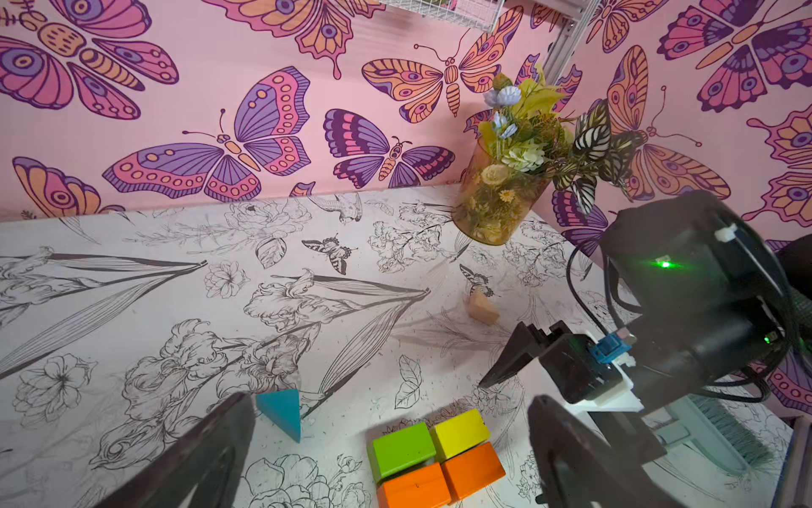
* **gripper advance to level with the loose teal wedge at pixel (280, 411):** 119mm
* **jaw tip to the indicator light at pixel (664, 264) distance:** 215mm
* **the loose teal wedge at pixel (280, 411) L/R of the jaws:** left
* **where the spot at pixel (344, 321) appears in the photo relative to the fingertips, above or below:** above
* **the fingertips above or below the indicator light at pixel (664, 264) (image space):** below
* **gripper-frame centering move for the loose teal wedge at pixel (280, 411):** left: 109mm and down: 169mm
